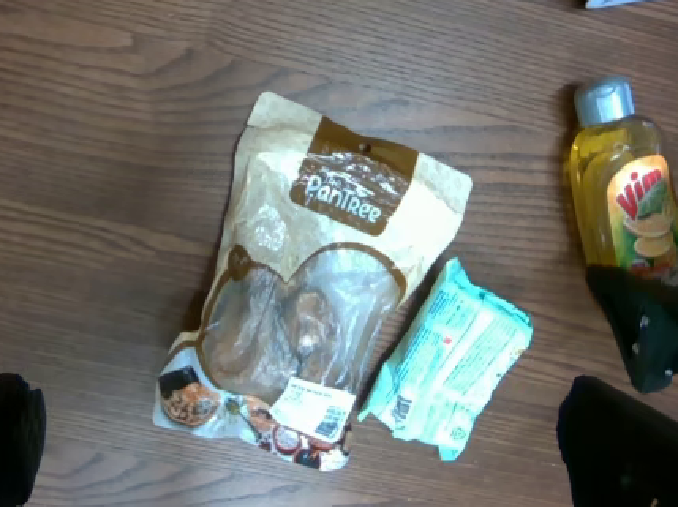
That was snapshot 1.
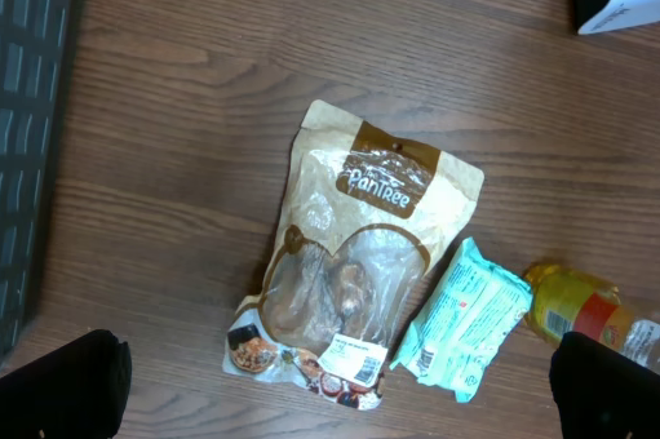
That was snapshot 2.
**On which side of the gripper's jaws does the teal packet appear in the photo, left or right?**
Right.

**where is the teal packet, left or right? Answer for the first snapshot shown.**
Right.

